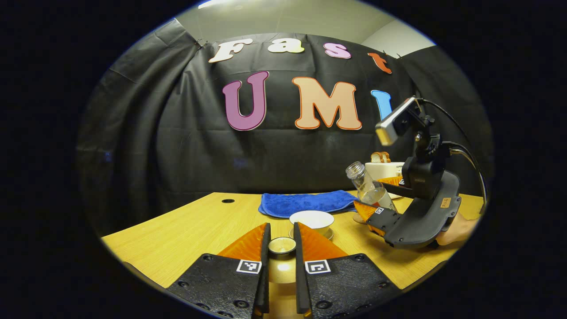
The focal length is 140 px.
i need the depth for the spot at pixel (233, 134)
(in cm) 64.2 centimetres
i need the depth for the spot at pixel (339, 184)
(in cm) 67.8 centimetres
i need the depth for the spot at pixel (320, 196)
(in cm) 51.3 centimetres
i need the depth for the spot at pixel (293, 165)
(in cm) 66.0 centimetres
i need the depth for the spot at pixel (305, 214)
(in cm) 28.2 centimetres
i need the depth for the spot at pixel (378, 96)
(in cm) 62.0 centimetres
Range to the spot at pixel (219, 61)? (in cm) 58.3 centimetres
